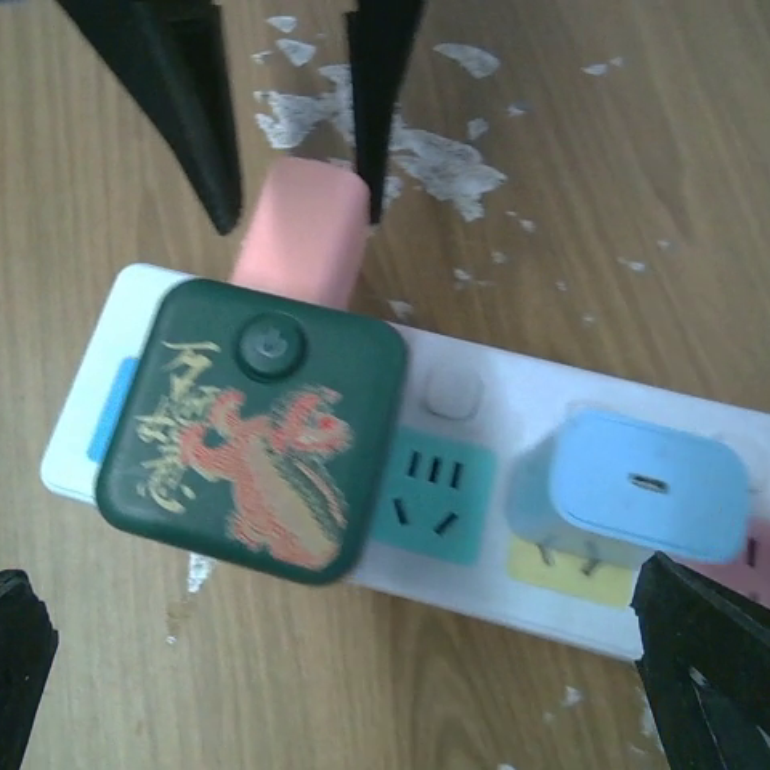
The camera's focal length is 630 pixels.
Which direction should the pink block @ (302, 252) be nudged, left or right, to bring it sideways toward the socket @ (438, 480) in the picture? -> Right
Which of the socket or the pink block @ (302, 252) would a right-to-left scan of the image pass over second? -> The pink block
